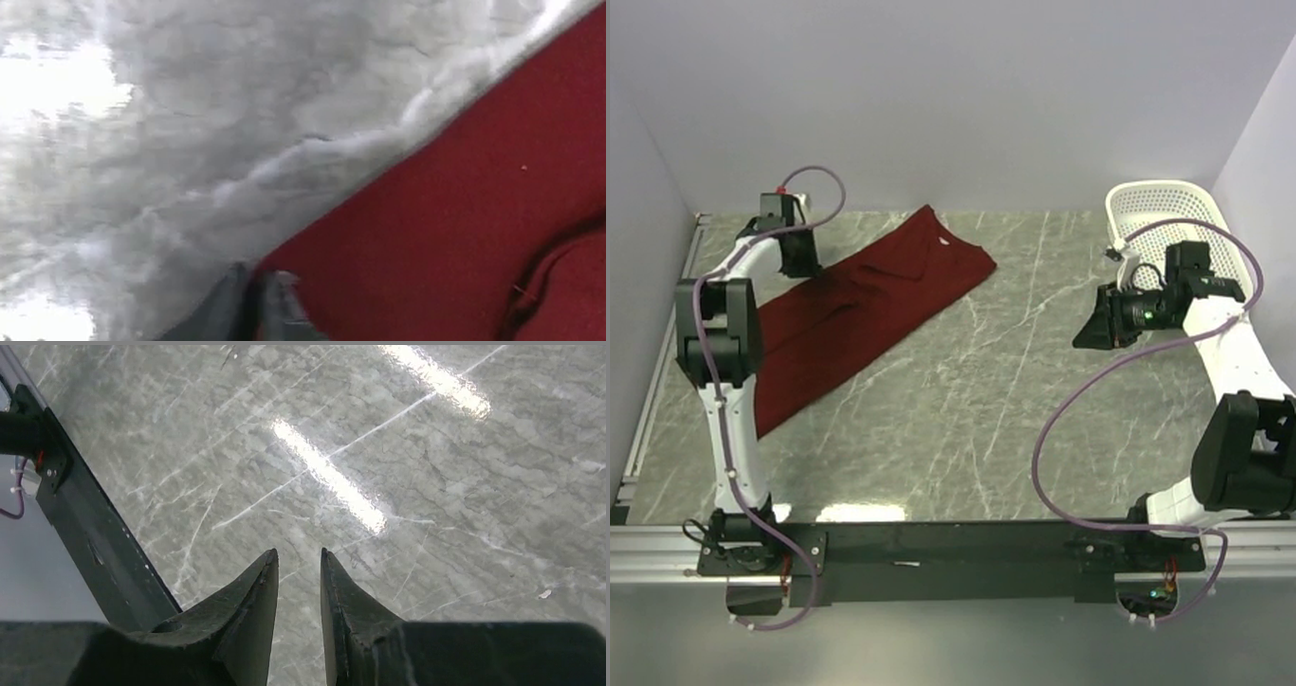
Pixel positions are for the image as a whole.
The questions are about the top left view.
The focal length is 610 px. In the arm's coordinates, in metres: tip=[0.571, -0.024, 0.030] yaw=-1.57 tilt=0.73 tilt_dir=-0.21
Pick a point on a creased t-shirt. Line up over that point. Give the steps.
Creased t-shirt: at (589, 222)
Going straight down, the gripper lands at: (249, 277)
Error right in the picture: about 0.088 m
Error up in the picture: about 0.014 m
Picture right, in the arm's axes = (cos(yaw), sin(yaw)) = (cos(-1.57), sin(-1.57)) = (0.001, -1.000)
Picture up, in the arm's axes = (-sin(yaw), cos(yaw)) = (1.000, 0.001)
Move = error right * picture right + error up * picture up = 0.088 * (0.001, -1.000) + 0.014 * (1.000, 0.001) = (0.014, -0.088) m
New position = tip + move = (0.571, -0.024) + (0.014, -0.088) = (0.585, -0.112) m
Distance to move = sqrt(0.014^2 + (-0.088)^2) = 0.089 m
Lined up already (within 0.02 m)? 0.089 >= 0.02, so no
